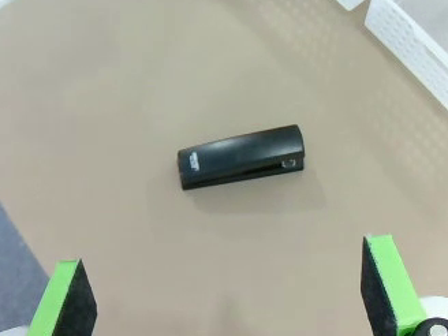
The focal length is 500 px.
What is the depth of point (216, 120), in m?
0.495
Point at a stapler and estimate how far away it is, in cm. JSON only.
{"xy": [241, 157], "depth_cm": 43.4}
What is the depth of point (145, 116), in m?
0.499
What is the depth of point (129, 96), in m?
0.508
